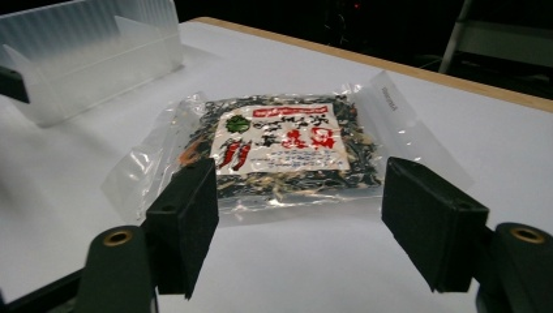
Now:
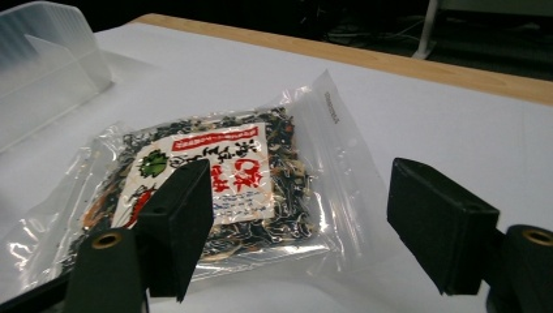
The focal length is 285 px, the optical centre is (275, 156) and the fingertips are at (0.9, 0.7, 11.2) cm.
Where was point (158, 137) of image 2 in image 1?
[237, 106]
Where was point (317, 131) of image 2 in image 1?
[377, 114]
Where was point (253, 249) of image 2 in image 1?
[334, 190]
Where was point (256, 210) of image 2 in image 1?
[334, 163]
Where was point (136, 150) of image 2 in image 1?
[218, 114]
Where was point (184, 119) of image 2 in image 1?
[259, 95]
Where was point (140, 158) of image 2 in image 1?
[224, 119]
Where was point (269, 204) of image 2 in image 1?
[344, 160]
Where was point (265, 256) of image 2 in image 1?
[344, 195]
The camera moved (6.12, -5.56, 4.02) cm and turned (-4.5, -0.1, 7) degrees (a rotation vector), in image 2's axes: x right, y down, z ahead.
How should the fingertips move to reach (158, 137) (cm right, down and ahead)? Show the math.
Match in image 1: (237, 106)
Lens distortion: small
Without the rotation = (237, 106) rotated by (4.5, 0.1, -7) degrees = (230, 88)
Parallax in x = 230 - 158 = 72 px
Pixels from centre = 230 - 275 = -45 px
Depth = (focal length · move right - pixels from centre · move ahead) / parallax = (285 · 6.12 - (-45) · 4.02) / 72 = (1744.2 - (-180.9)) / 72 = 1925.1 / 72 = 26.7 cm
Right of the camera = (x - centre x) · depth / focal length = (158 - 275) · 26.7 / 285 = -11.0 cm
Down from the camera = (y - centre y) · depth / focal length = (137 - 156) · 26.7 / 285 = -1.8 cm
From the fingertips = (right, down, depth) - fingertips = (-11.0, -1.8, 26.7) - (0.9, 0.7, 11.2) = (-11.9, -2.5, 15.5) cm
Between the fingers? no
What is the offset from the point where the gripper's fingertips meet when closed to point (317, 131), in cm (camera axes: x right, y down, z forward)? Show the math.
Match in image 1: (377, 114)
Lens distortion: small
Without the rotation = (377, 114) rotated by (4.5, 0.1, -7) degrees = (372, 78)
Parallax in x = 372 - 317 = 55 px
Pixels from centre = 372 - 275 = 97 px
Depth = (focal length · move right - pixels from centre · move ahead) / parallax = (285 · 6.12 - 97 · 4.02) / 55 = (1744.2 - 389.94) / 55 = 1354.26 / 55 = 24.6 cm
Right of the camera = (x - centre x) · depth / focal length = (317 - 275) · 24.6 / 285 = 3.6 cm
Down from the camera = (y - centre y) · depth / focal length = (131 - 156) · 24.6 / 285 = -2.2 cm
From the fingertips = (right, down, depth) - fingertips = (3.6, -2.2, 24.6) - (0.9, 0.7, 11.2) = (2.7, -2.9, 13.4) cm
Between the fingers? no
